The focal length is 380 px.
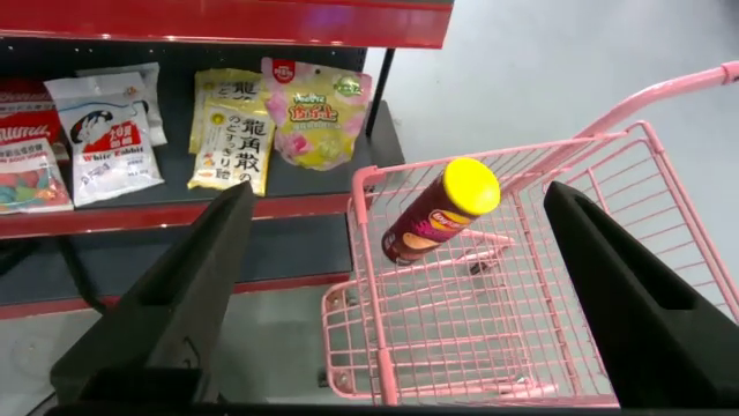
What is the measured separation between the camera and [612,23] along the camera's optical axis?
6.629ft

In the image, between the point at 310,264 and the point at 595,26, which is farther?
the point at 595,26

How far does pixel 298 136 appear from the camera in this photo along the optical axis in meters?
0.652

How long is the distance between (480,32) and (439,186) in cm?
163.7

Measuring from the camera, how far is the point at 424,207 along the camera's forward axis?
0.457 meters

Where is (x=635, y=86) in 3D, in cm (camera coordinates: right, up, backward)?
(128.4, 59.8, -183.7)

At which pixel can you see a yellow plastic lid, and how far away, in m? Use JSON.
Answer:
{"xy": [472, 186], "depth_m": 0.412}

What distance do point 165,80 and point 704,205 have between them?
2.005m

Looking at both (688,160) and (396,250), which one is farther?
(688,160)

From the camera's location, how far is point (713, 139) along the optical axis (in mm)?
1771

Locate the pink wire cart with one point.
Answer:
(520, 312)

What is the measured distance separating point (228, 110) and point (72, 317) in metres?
0.755

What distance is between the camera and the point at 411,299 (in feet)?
3.830

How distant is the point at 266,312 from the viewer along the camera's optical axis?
3.572 feet

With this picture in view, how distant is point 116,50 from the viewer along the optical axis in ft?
2.291

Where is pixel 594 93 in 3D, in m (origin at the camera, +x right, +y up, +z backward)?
(1.039, 0.541, -1.761)

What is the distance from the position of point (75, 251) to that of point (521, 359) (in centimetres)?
127.6

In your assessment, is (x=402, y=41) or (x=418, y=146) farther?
(x=418, y=146)

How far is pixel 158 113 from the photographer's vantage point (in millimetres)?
694
